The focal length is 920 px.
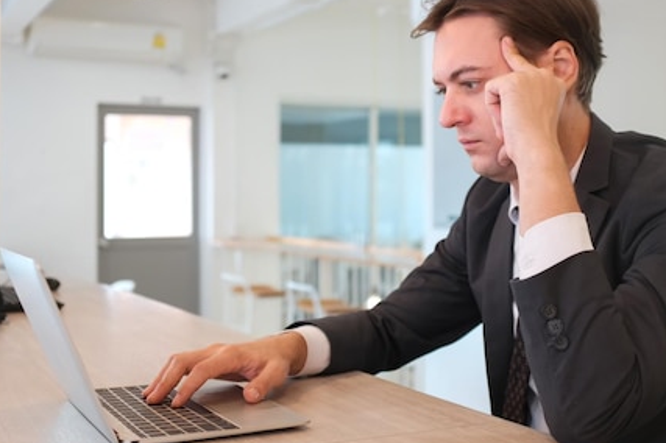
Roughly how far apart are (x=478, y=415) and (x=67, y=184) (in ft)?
20.7

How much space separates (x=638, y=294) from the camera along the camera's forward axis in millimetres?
1121

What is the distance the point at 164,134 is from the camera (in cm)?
758

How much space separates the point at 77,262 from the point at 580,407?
6479 millimetres

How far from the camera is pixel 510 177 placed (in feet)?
4.50

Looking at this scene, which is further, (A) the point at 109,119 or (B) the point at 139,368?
(A) the point at 109,119

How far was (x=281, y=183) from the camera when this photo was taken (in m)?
7.95

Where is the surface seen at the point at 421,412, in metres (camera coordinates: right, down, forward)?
(0.12, 0.26, 1.24)

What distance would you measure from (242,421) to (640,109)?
10.6 feet

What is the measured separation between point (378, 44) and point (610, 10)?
14.0ft

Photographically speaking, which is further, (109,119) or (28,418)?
(109,119)

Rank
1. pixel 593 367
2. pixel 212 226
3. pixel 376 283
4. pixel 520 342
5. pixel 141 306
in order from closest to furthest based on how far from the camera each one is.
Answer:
1. pixel 593 367
2. pixel 520 342
3. pixel 141 306
4. pixel 376 283
5. pixel 212 226

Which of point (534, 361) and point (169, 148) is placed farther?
point (169, 148)

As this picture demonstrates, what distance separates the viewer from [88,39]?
681 cm

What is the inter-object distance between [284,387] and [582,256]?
0.53 metres

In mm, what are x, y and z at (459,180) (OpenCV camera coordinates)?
(592, -194, 4289)

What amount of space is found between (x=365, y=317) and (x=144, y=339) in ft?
1.81

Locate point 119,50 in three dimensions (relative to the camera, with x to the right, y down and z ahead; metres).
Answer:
(-1.62, -1.29, 6.94)

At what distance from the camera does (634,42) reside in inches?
155

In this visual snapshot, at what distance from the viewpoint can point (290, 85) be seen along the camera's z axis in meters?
7.81

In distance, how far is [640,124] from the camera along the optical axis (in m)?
3.96

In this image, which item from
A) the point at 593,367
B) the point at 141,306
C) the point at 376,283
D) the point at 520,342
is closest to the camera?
the point at 593,367

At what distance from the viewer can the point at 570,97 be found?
141cm
